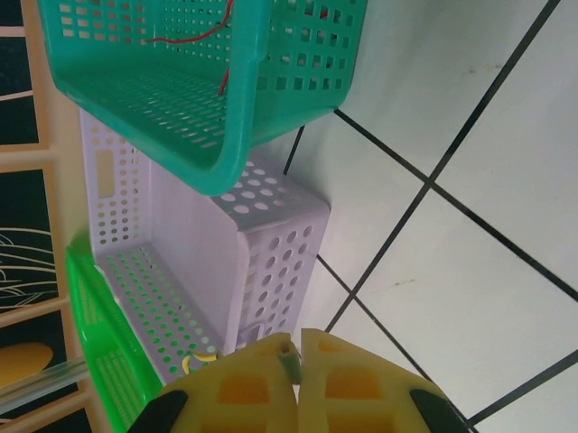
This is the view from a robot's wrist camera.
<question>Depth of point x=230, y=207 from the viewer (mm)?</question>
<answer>roughly 208 mm</answer>
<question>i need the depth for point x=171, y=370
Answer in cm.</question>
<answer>roughly 37.6 cm</answer>
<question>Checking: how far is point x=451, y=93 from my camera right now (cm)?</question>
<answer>roughly 17.5 cm</answer>
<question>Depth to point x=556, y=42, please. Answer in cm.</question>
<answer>roughly 14.1 cm</answer>
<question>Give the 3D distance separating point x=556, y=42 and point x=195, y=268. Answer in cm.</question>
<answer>roughly 39.3 cm</answer>
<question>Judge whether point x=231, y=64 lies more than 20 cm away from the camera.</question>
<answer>no</answer>
